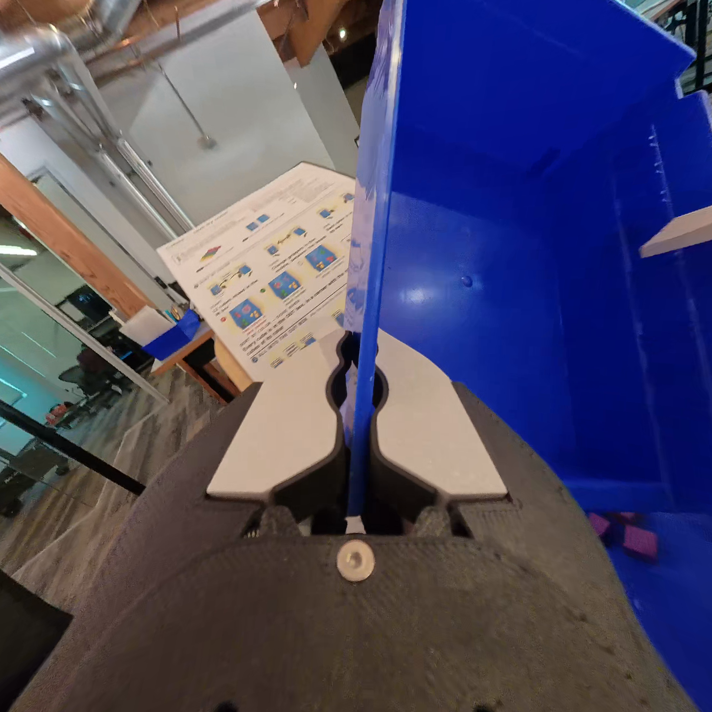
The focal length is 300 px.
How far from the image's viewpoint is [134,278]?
130.94 inches

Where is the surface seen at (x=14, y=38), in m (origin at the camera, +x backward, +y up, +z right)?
(-1.775, 1.888, -2.031)

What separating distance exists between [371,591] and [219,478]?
39 mm

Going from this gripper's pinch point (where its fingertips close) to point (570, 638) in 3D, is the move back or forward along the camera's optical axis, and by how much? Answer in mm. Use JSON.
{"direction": "back", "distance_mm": 102}

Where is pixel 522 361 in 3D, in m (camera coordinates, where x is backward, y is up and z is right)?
(-0.223, -0.004, 0.124)

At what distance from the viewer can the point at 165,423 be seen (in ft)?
10.545

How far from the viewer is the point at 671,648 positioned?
0.225m

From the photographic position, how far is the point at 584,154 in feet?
0.802

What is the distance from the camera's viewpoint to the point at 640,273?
200mm

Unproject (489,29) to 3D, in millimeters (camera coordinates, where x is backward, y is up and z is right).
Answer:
(-192, 210, 86)

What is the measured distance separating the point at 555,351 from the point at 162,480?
0.854 feet

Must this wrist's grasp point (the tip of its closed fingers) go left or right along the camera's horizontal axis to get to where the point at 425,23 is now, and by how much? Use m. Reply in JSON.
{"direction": "right", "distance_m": 0.044}

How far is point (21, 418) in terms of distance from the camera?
4.025 ft

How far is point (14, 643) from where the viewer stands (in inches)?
27.66

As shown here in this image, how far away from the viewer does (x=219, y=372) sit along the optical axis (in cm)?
260.8

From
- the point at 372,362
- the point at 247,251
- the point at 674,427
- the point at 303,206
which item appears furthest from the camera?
the point at 303,206

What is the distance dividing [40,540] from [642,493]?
4211mm

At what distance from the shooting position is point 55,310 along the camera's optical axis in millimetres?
3002

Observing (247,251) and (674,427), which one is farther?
(247,251)

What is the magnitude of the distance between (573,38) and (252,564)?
32.2 cm

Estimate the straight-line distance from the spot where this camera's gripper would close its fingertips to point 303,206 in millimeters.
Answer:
357

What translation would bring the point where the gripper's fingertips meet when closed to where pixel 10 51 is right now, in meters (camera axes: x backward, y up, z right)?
(-1.639, 1.807, -2.062)

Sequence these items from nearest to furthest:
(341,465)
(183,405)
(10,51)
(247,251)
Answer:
(341,465), (247,251), (10,51), (183,405)

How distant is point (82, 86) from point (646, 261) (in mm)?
3653

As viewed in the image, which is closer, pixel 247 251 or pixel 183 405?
pixel 247 251

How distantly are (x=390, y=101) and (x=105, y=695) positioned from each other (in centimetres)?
17.0
